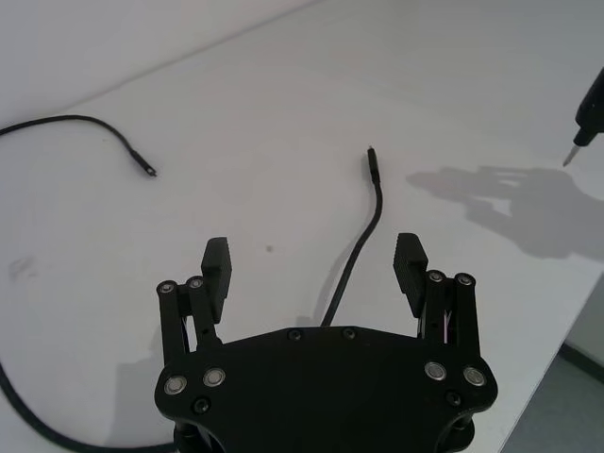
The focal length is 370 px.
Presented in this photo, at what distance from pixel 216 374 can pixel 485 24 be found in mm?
596

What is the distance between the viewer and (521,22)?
0.51 metres

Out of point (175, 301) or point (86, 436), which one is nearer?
point (175, 301)

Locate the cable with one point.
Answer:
(363, 241)

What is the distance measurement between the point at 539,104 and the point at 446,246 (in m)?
0.22

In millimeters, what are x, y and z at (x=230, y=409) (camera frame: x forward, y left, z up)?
(97, 19, -48)

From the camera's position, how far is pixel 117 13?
0.45 m

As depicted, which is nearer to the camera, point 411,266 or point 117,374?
point 411,266

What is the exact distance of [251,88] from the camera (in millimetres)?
449

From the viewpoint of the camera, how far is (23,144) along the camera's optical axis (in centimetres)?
41.6

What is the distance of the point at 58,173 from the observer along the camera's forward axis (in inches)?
14.86

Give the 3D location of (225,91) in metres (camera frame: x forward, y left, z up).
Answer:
(0.450, 0.092, 0.166)

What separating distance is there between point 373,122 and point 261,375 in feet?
1.06

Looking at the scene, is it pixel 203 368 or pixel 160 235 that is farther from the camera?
pixel 160 235

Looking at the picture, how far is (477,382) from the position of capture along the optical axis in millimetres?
104

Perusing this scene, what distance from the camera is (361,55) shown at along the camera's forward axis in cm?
48.2

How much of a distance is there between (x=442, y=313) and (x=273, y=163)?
0.24 m

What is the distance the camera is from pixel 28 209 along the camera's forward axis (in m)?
0.34
